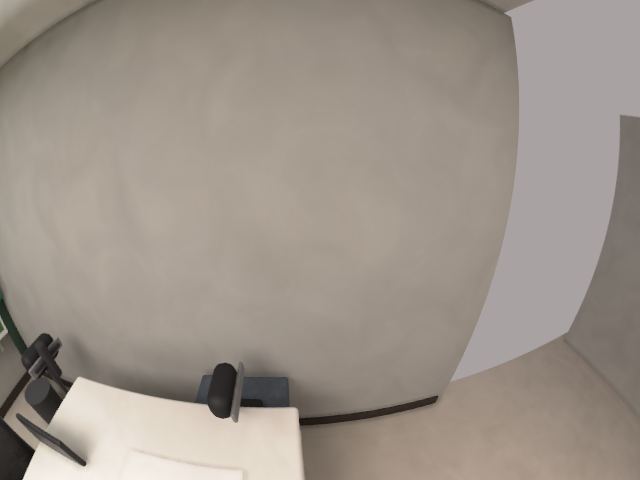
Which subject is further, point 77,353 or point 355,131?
point 77,353

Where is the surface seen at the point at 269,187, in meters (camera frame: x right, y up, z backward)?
(-0.191, 0.199, -0.936)

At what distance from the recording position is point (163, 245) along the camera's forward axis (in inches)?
37.76

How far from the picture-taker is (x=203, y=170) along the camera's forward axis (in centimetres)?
88.0

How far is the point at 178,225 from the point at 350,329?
3.090 feet

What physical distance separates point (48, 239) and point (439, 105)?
211.9 centimetres

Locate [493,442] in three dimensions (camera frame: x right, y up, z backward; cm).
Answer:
(129.1, -150.6, -113.8)

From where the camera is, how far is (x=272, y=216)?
38.45 inches

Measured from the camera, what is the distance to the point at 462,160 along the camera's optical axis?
0.979 m

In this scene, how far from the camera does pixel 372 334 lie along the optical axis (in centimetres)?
125.2

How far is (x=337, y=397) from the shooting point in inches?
56.19

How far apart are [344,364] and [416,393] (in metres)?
0.750

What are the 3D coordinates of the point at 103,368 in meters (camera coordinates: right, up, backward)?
(-1.560, -0.926, -1.187)

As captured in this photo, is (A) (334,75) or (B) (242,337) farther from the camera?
(B) (242,337)

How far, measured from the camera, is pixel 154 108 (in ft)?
2.494

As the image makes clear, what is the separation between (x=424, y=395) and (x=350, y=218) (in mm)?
1544

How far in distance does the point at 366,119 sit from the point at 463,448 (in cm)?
214.4

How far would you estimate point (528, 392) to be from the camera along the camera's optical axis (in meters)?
1.465

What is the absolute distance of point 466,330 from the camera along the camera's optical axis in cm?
136.2

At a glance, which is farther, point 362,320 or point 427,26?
point 362,320

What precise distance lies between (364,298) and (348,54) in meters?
1.056
